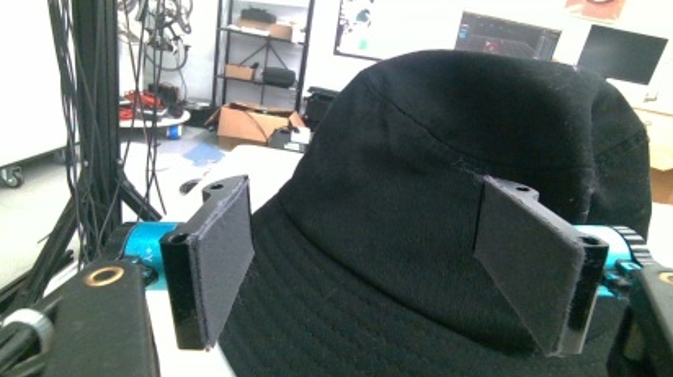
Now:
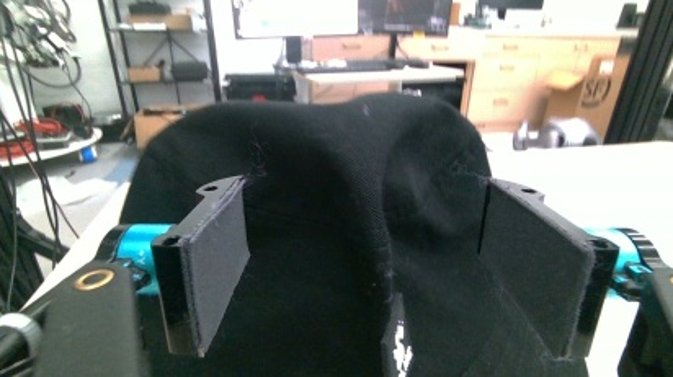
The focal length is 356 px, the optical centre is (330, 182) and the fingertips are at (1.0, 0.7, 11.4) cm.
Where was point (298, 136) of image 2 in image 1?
[513, 77]
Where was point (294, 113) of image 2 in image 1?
[510, 60]
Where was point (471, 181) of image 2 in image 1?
[629, 168]
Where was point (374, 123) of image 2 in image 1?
[584, 77]
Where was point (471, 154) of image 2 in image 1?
[636, 143]
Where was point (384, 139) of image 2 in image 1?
[591, 90]
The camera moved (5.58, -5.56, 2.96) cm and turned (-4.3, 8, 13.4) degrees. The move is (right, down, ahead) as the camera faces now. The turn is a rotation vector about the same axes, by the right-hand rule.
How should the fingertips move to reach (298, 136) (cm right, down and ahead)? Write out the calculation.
Same point in image 1: (513, 77)
Lens distortion: small
Without the rotation = (513, 77) rotated by (4.3, -8, -13.4) degrees = (428, 21)
Shift in x = 428 − 298 = 130 px
Pixels from centre = 428 − 330 = 98 px
Depth = (focal length × move right − pixels from centre × move ahead) ÷ shift = (356 × 5.58 − 98 × 2.96) ÷ 130 = (1986.48 − 290.08) ÷ 130 = 1696.4 ÷ 130 = 13.0 cm
Right of the camera = (x − centre x) × depth ÷ focal length = (298 − 330) × 13.0 ÷ 356 = -1.2 cm
Down from the camera = (y − centre y) × depth ÷ focal length = (136 − 182) × 13.0 ÷ 356 = -1.7 cm
Offset = (right, down, depth) − fingertips = (-1.2, -1.7, 13.0) − (1.0, 0.7, 11.4) = (-2.2, -2.4, 1.6) cm
Is that point where the fingertips would close? no
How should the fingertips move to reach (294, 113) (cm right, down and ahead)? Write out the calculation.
Same point in image 1: (510, 60)
Lens distortion: small
Without the rotation = (510, 60) rotated by (4.3, -8, -13.4) degrees = (422, 4)
Shift in x = 422 − 294 = 128 px
Pixels from centre = 422 − 330 = 92 px
Depth = (focal length × move right − pixels from centre × move ahead) ÷ shift = (356 × 5.58 − 92 × 2.96) ÷ 128 = (1986.48 − 272.32) ÷ 128 = 1714.16 ÷ 128 = 13.4 cm
Right of the camera = (x − centre x) × depth ÷ focal length = (294 − 330) × 13.4 ÷ 356 = -1.4 cm
Down from the camera = (y − centre y) × depth ÷ focal length = (113 − 182) × 13.4 ÷ 356 = -2.6 cm
Offset = (right, down, depth) − fingertips = (-1.4, -2.6, 13.4) − (1.0, 0.7, 11.4) = (-2.4, -3.3, 2.0) cm
Is that point where the fingertips would close? no
